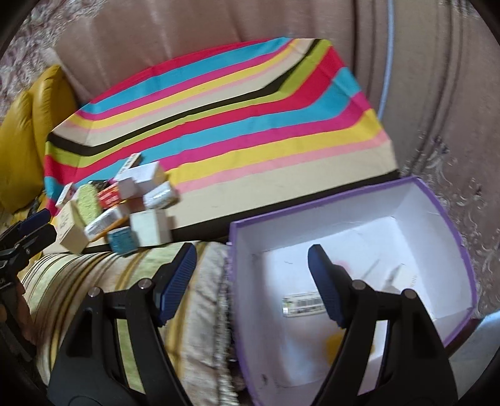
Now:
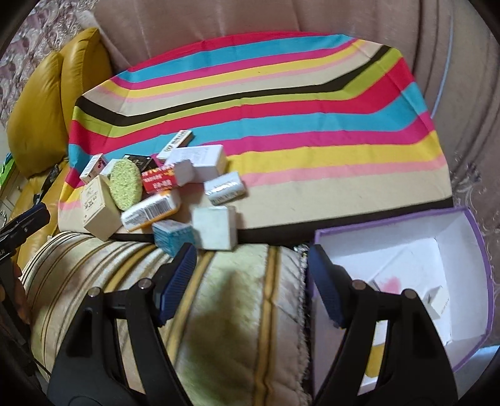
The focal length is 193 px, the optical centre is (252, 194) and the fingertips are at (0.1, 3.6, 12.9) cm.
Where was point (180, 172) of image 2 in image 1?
[124, 188]
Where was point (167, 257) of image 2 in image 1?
[117, 257]
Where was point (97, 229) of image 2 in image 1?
[71, 245]
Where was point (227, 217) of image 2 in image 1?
[155, 217]
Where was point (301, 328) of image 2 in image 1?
[221, 311]
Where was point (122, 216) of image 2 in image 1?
[85, 229]
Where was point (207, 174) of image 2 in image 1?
[146, 187]
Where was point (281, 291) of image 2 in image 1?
[201, 277]
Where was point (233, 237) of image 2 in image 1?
[164, 235]
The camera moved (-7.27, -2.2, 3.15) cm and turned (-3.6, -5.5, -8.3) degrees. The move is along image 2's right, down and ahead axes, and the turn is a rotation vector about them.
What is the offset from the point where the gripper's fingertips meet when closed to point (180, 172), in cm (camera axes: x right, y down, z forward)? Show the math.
Same point in image 1: (124, 188)
Lens distortion: too large to triangulate
Depth ~ 21.1 cm
Right of the camera ~ -8.3 cm
Down from the camera ~ -2.6 cm
Offset = (right, down, depth) - fingertips = (-8.3, -2.6, 21.1) - (0.1, 3.6, 12.9) = (-8.4, -6.2, 8.2) cm
Is that point where the fingertips would close? no
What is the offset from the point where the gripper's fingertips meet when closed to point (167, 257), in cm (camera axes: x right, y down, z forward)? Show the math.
Same point in image 1: (117, 257)
Lens distortion: too large to triangulate
Depth ~ 17.5 cm
Right of the camera ~ -8.7 cm
Down from the camera ~ 6.5 cm
Offset = (right, down, depth) - fingertips = (-8.7, 6.5, 17.5) - (0.1, 3.6, 12.9) = (-8.8, 2.9, 4.6) cm
Is that point where the fingertips would close? no
